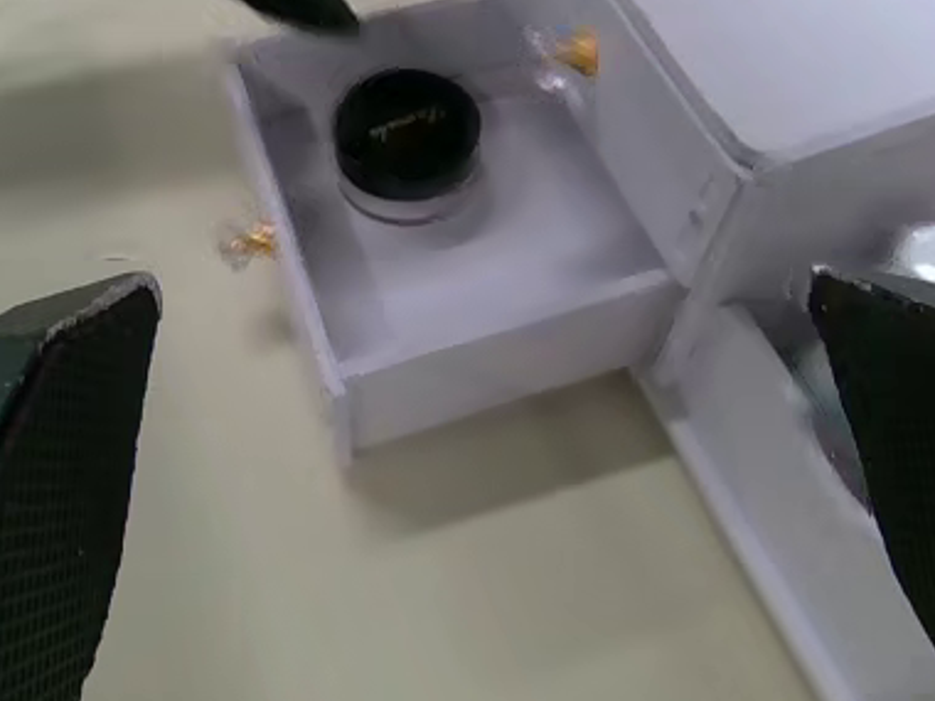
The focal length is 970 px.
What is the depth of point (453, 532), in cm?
29.2
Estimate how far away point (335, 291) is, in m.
0.340
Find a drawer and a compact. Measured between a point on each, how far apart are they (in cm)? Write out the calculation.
Drawer: pixel (473, 276), depth: about 34.5 cm
Compact: pixel (407, 129), depth: about 33.3 cm
Gap in the image plane: about 5.7 cm
Depth gap = 34.5 - 33.3 = 1.2 cm
Distance = sqrt(gap in the image plane^2 + depth gap^2) = sqrt(5.7^2 + 1.2^2) = 5.8 cm
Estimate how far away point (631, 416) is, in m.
0.322
